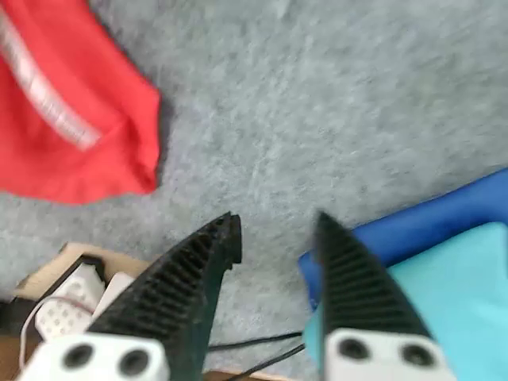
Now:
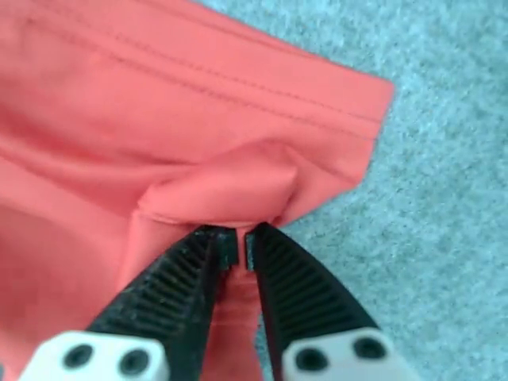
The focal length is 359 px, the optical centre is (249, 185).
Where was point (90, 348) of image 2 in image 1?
on the gripper
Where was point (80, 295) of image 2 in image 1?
out of view
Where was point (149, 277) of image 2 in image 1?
on the gripper
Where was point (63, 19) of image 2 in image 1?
out of view
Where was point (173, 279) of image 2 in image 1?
on the gripper
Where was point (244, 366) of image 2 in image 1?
out of view
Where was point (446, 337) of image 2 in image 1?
out of view
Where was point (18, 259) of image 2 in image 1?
out of view
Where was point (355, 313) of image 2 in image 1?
on the gripper
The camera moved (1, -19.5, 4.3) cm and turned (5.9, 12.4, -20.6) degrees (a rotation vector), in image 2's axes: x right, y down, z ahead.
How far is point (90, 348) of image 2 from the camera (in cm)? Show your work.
In image 1: it moves with the camera, so can't triangulate
Estimated depth: about 7.5 cm
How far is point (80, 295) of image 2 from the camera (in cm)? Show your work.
In image 1: out of view, so can't triangulate
Estimated depth: about 13.0 cm
